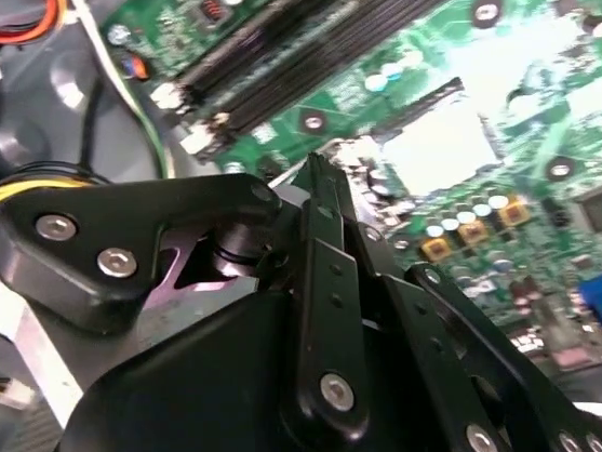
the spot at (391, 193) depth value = 19.3 cm
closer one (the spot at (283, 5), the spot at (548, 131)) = the spot at (283, 5)
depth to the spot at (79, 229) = 7.6 cm
